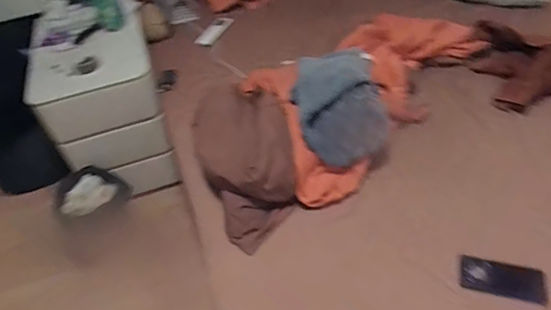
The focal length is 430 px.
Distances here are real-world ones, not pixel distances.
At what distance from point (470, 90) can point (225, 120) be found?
718 mm

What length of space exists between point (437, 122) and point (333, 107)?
0.331 meters

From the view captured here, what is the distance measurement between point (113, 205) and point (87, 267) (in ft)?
0.814

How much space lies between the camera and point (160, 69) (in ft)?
4.868

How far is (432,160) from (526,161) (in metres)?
0.230

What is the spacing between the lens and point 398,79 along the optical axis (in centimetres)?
118.8

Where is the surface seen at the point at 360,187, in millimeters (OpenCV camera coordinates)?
(210, 81, 1061)

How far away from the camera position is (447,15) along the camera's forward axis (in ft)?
5.409

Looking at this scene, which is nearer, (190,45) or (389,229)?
(389,229)

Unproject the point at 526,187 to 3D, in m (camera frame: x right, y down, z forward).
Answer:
(0.601, 0.077, 1.026)

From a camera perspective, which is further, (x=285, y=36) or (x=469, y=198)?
(x=285, y=36)

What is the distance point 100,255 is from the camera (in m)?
1.574

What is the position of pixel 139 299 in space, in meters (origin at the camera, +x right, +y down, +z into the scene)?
(-0.475, 0.507, 1.498)

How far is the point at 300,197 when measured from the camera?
3.349 feet

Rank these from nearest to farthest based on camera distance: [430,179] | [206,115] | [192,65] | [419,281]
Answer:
[419,281] < [430,179] < [206,115] < [192,65]

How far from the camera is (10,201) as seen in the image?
1887mm

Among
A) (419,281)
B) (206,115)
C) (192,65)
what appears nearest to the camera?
(419,281)

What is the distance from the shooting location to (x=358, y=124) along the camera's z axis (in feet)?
3.433

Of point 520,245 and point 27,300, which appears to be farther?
point 27,300

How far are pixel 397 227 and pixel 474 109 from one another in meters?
0.447

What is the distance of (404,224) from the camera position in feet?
3.287

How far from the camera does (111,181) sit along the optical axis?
1.495 metres

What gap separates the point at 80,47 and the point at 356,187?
1024mm
